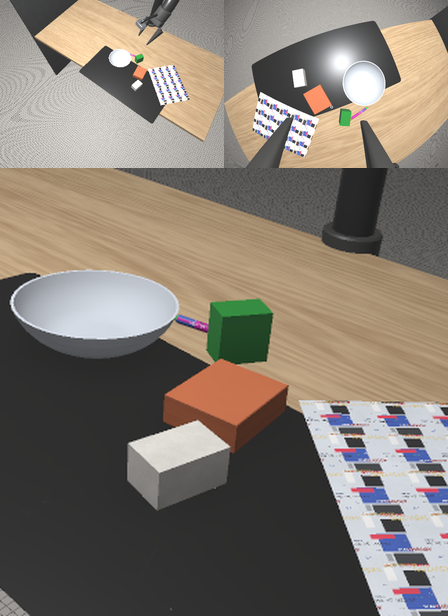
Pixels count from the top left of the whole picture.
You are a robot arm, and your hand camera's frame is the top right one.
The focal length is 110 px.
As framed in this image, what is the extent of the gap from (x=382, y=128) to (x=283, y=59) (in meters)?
0.53

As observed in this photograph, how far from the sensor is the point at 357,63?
0.41m

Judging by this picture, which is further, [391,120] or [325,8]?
[325,8]

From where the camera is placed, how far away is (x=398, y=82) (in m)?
0.45

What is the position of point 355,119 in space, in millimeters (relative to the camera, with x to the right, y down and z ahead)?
(78, 145, 431)

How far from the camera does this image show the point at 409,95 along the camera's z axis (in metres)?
0.45

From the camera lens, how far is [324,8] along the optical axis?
1.14 metres

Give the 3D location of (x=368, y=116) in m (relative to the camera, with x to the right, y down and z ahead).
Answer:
(0.135, 0.137, 0.434)

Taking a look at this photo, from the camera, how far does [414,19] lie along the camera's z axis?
1194 mm

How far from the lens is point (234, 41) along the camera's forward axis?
3.479ft

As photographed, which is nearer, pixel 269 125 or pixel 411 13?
pixel 269 125

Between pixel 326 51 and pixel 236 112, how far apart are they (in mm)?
576

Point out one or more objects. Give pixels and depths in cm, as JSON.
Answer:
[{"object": "bowl", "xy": [364, 83], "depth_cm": 43.6}, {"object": "block", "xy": [345, 117], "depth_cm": 37.5}, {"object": "pen", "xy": [358, 113], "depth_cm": 42.3}, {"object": "box", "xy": [317, 99], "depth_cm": 40.0}]

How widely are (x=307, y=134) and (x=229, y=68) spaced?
1.59m

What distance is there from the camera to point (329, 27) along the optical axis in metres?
1.12

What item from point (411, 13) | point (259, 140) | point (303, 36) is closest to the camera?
point (259, 140)

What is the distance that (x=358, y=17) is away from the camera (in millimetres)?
1144

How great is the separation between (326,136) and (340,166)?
18.0cm
